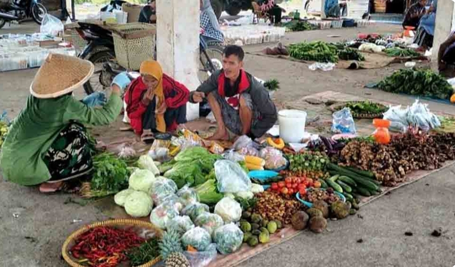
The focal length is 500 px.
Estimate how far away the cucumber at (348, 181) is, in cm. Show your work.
Opposite edges: (338, 176), (357, 185)
Actual span: about 16.0 cm
Span in the image = sqrt((357 - 338)^2 + (185 - 176)^2) = 21 px
Depth = focal length * actual span / span in the image = 500 * 16.0 / 21 = 381.0 cm
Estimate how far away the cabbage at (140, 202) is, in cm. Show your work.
Opposite edges: (123, 204), (153, 204)
Actual span: about 20.5 cm
Span in the image = 153 - 123 = 30 px
Depth = focal length * actual span / span in the image = 500 * 20.5 / 30 = 341.7 cm
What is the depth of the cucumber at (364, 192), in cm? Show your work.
Opposite edges: (356, 190), (370, 193)
Actual span: about 11.5 cm
Span in the image = sqrt((370 - 356)^2 + (193 - 190)^2) = 14 px
Depth = focal length * actual span / span in the image = 500 * 11.5 / 14 = 410.7 cm
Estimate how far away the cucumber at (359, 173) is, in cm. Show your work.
Opposite edges: (344, 167), (374, 176)
Actual span: about 25.9 cm
Span in the image = sqrt((374 - 344)^2 + (176 - 167)^2) = 31 px
Depth = focal length * actual span / span in the image = 500 * 25.9 / 31 = 417.7 cm
